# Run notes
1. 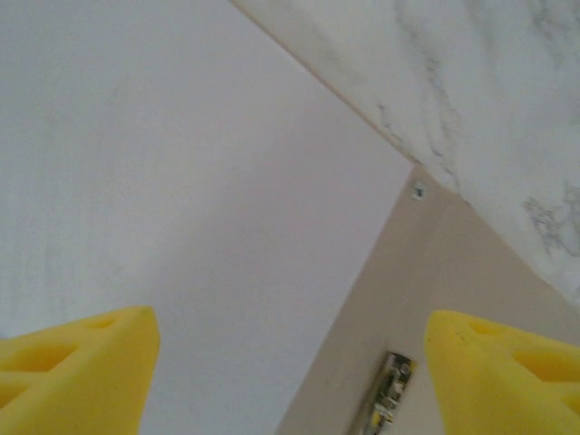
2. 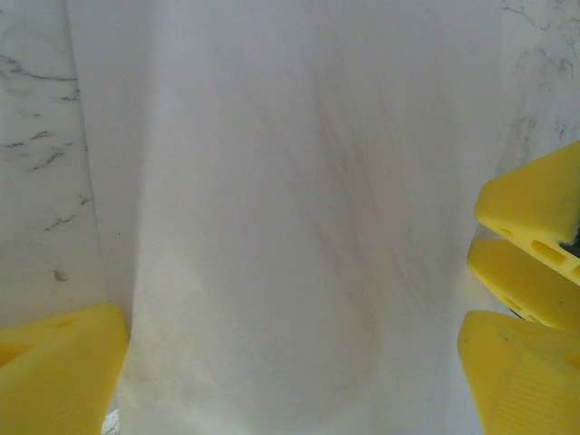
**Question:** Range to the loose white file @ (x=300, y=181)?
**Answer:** 12.3cm.

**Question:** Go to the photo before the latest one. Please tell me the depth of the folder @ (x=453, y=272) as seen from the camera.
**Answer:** 23.6cm.

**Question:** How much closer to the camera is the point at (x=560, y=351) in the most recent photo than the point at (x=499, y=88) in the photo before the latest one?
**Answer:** 17.1cm.

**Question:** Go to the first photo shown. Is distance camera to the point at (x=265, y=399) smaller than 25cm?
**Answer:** Yes.

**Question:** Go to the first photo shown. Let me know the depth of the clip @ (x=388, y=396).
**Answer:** 21.8cm.

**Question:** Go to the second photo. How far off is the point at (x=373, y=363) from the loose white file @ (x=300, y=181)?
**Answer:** 8.4cm.

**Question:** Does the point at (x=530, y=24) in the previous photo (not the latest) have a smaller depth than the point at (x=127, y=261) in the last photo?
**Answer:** No.

